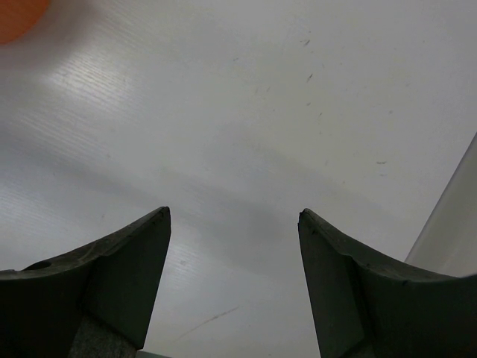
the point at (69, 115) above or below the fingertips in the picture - Above.
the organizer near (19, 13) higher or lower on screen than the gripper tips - Higher.
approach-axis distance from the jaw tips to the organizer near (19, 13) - 0.14 m.
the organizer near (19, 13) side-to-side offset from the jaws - Left: 0.16 m.
